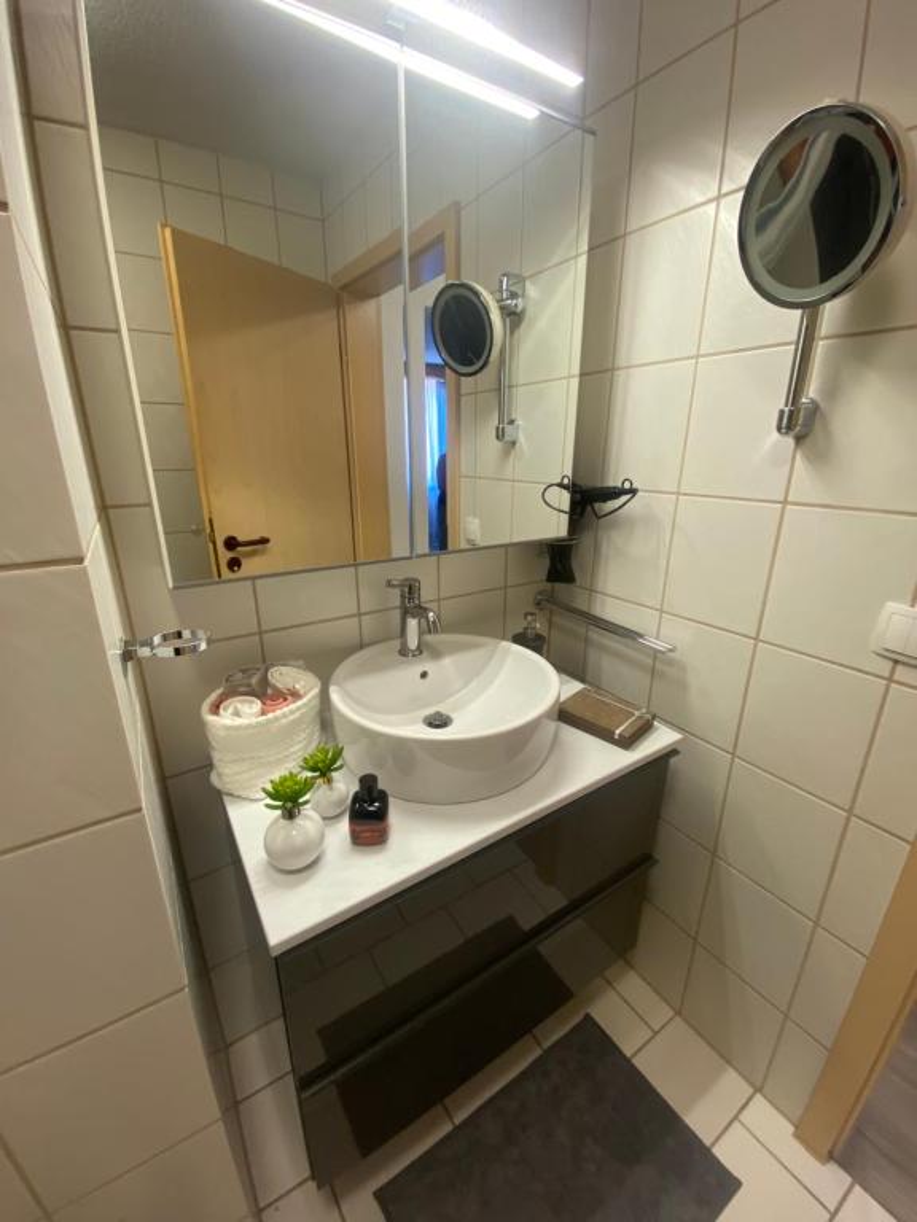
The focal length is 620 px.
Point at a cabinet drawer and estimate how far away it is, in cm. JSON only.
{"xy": [459, 925], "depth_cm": 99.7}
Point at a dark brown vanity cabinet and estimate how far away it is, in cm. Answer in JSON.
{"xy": [462, 968], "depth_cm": 104.8}
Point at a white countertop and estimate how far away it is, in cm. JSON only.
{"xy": [417, 836], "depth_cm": 92.0}
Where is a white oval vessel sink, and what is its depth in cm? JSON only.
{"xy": [467, 721], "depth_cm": 119.9}
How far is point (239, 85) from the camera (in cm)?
91.1
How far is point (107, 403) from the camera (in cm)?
87.1
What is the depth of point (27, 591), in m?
0.559
